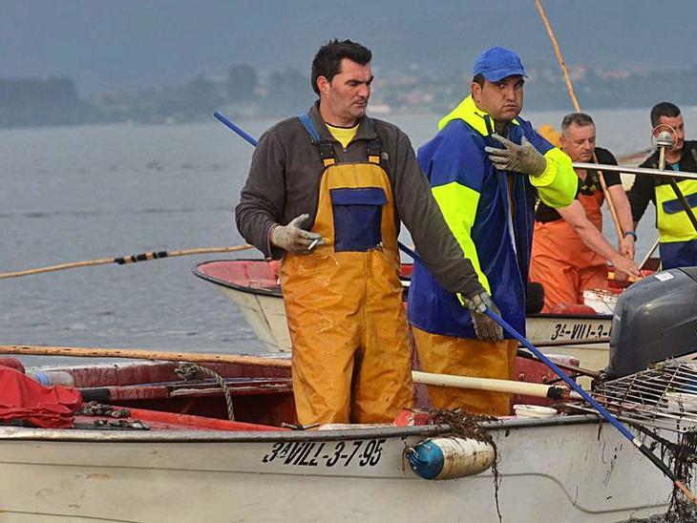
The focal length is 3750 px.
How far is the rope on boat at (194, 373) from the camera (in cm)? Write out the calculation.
Endpoints: (176, 362), (235, 414)
Actual size: about 38.4 cm
Size in pixels = sqrt((235 - 176)^2 + (414 - 362)^2) = 79 px
Distance from the camera = focal length * actual size / size in pixels = 3750 * 38.4 / 79 = 1822.8 cm
